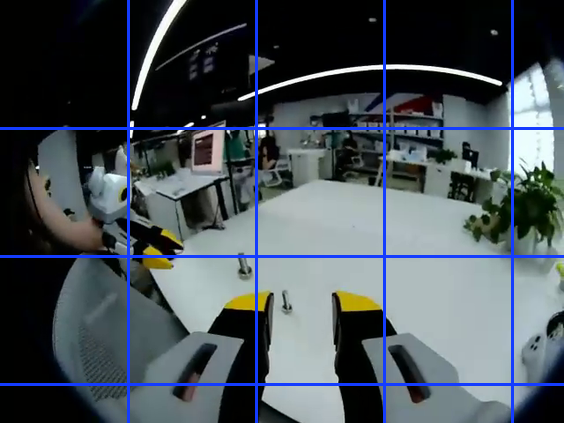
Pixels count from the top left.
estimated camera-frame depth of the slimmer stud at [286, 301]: 34 centimetres
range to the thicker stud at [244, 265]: 43 centimetres
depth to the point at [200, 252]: 55 centimetres
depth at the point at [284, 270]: 46 centimetres
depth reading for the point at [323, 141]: 453 centimetres
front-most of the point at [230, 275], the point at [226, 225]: the point at [230, 275]
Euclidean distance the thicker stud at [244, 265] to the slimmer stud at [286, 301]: 15 centimetres
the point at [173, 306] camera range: 33 centimetres
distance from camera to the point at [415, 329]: 24 centimetres
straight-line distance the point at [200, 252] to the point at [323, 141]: 455 centimetres
